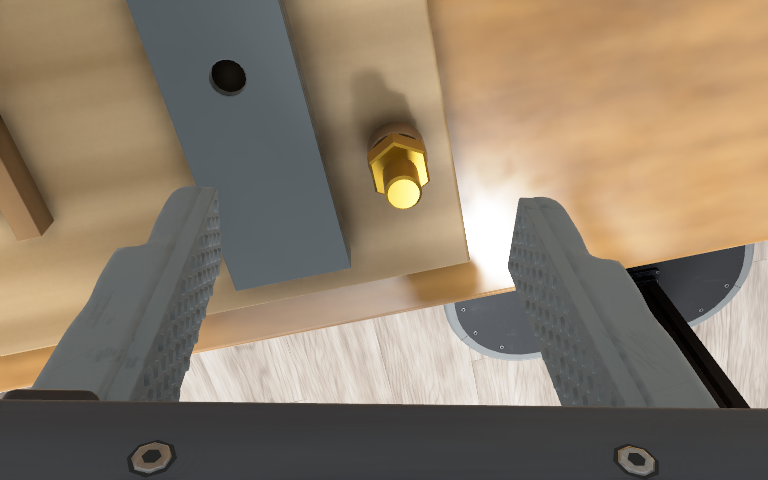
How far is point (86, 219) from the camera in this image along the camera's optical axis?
278mm

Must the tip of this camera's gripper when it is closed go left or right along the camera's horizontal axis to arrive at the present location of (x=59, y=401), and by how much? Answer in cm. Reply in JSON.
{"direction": "left", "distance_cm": 3.2}

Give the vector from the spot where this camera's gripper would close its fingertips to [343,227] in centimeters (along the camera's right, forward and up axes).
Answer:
(-1.3, 11.6, 0.2)

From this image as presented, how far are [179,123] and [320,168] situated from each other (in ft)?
0.175

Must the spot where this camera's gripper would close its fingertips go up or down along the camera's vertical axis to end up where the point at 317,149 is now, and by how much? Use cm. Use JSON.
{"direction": "up", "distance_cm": 3.1}

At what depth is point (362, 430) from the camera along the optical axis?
0.241ft

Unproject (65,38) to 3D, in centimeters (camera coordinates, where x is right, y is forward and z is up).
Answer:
(-11.5, 24.3, 7.2)

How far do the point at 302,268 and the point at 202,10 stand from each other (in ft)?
0.347

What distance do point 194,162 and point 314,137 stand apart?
46 mm

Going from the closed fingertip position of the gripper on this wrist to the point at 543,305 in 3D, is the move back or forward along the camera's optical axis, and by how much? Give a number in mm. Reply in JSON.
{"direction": "back", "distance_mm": 24}

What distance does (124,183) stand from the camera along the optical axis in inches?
10.68

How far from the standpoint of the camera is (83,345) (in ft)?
0.337

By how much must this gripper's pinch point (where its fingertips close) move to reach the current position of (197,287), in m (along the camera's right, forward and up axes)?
(-0.034, -0.026, -0.012)

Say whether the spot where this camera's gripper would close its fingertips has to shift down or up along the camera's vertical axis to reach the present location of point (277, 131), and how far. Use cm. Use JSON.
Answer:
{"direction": "up", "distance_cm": 3.7}

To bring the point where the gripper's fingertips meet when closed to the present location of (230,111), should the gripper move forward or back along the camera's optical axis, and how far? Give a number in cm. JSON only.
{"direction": "forward", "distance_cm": 8.0}

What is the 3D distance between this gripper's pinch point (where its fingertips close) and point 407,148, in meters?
0.087

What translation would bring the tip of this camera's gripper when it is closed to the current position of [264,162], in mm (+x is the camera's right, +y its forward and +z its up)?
(-41, 90, 26)

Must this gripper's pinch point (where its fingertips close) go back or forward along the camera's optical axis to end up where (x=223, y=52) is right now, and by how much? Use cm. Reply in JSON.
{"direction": "forward", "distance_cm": 6.9}

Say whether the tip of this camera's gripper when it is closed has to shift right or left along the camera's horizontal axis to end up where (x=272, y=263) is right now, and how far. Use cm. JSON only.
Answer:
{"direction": "left", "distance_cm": 4.2}

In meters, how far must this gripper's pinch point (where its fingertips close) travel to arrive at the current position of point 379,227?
0.123
